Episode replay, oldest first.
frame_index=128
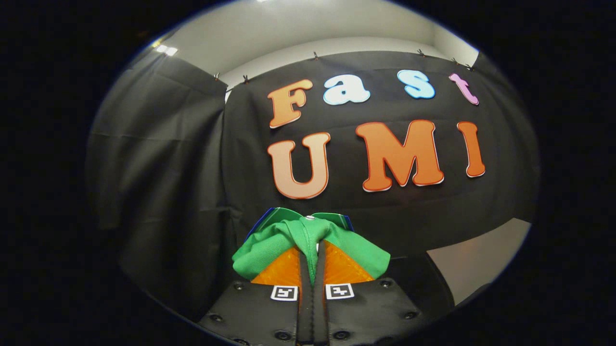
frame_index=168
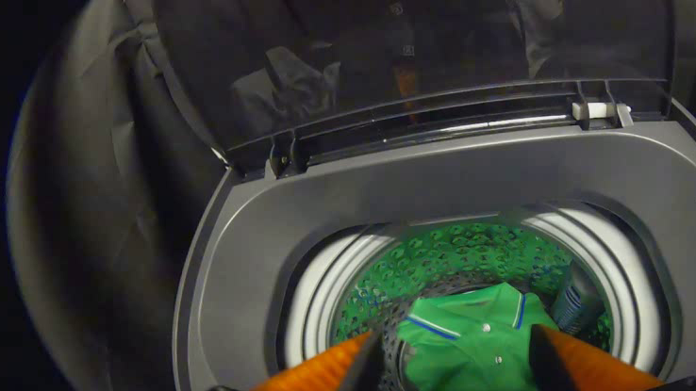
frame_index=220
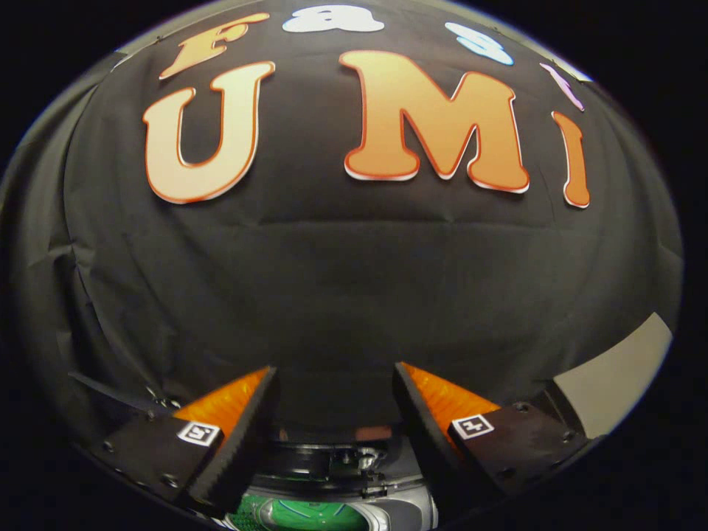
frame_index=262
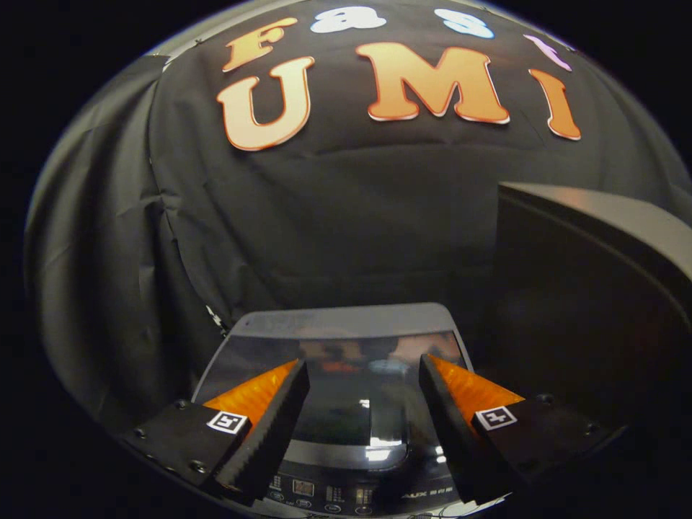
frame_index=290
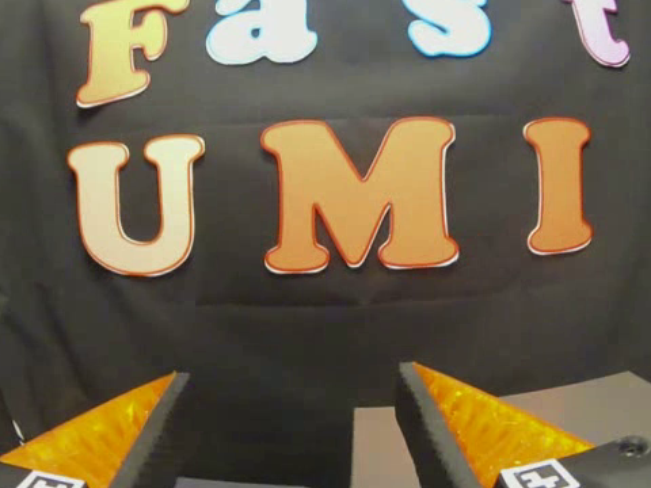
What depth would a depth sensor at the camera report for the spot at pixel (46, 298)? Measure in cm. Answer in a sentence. The spot at pixel (46, 298) sits about 91.3 centimetres away.
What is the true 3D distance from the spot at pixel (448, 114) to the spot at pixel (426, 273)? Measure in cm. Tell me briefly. Roughly 36.0 centimetres.
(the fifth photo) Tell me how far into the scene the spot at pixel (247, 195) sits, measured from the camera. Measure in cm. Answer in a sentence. That's 85.2 centimetres.
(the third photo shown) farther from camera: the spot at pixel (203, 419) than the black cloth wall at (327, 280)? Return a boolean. false
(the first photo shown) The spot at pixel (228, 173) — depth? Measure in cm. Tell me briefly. 80.4 centimetres.
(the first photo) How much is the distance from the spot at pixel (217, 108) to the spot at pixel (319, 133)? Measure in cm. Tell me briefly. About 76.4 centimetres apart.
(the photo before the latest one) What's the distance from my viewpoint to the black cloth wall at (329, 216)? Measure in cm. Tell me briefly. 61.0 centimetres, roughly.
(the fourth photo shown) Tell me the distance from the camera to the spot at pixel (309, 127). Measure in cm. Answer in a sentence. The depth is 51.6 centimetres.
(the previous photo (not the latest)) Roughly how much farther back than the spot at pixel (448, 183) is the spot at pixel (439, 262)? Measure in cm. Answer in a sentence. I'd say 9.2 centimetres.
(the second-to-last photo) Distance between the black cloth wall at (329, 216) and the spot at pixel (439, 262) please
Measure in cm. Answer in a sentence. The distance is about 32.5 centimetres.
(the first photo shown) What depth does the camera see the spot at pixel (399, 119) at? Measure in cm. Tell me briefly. Around 59.4 centimetres.
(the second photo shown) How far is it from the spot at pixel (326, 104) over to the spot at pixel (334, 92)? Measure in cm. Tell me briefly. roughly 1.3 centimetres
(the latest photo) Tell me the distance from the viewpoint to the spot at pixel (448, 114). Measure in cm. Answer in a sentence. It's roughly 82.7 centimetres from the lens.
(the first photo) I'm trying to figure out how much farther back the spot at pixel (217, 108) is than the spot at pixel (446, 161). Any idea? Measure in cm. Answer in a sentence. My estimate is 32.8 centimetres.
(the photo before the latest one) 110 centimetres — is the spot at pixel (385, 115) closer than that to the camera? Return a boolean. true
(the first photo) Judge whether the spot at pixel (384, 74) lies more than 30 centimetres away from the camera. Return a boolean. true
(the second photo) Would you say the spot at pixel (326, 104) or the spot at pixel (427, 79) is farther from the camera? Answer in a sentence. The spot at pixel (326, 104) is further.
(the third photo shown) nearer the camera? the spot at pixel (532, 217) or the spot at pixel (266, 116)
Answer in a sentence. The spot at pixel (266, 116) is closer.
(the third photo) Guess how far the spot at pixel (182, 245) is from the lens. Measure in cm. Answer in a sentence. The spot at pixel (182, 245) sits about 39.9 centimetres away.
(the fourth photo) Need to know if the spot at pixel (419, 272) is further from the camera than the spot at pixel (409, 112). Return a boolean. true
